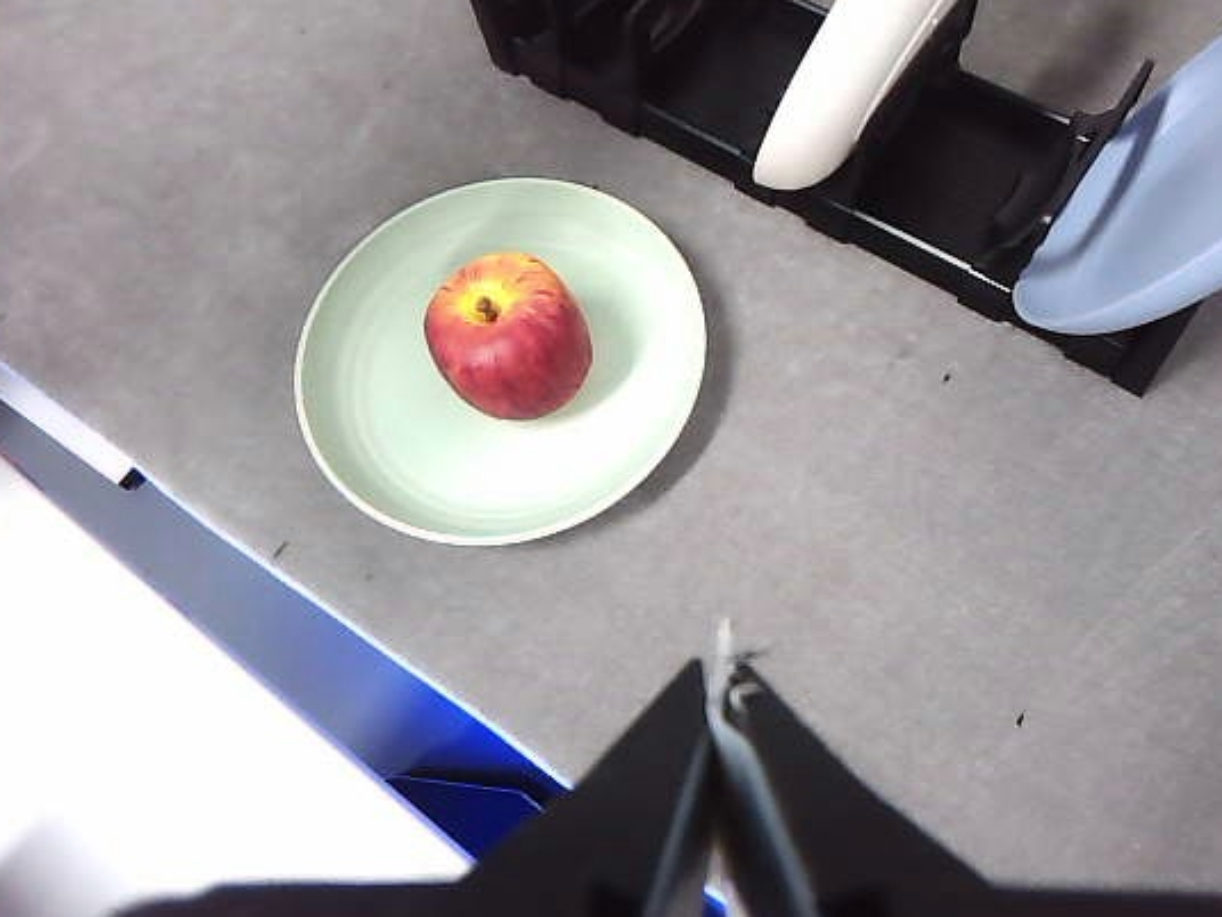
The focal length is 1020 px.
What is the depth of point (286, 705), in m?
0.465
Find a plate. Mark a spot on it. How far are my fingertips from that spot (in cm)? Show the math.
Where the fingertips would meet: at (719, 685), depth ~ 13.4 cm
Plate: at (623, 377), depth ~ 50.9 cm
Forward = object depth - fingertip depth = 50.9 - 13.4 = 37.5 cm
Right of the fingertips ~ -4.8 cm
Down from the fingertips ~ -8.0 cm
Distance = sqrt(forward**2 + right**2 + down**2) = sqrt(37.5**2 + (-4.8)**2 + (-8.0)**2) = 38.6 cm
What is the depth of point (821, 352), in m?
0.511
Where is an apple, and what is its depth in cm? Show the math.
Position in the image: (507, 334)
Edges: (459, 267), (559, 406)
Apparent span = sqrt((559 - 459)**2 + (406 - 267)**2) = 171 px
Real span ~ 7.7 cm
Distance = focal length * real span / apparent span = 1020 * 7.7 / 171 = 45.9 cm
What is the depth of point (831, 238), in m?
0.534
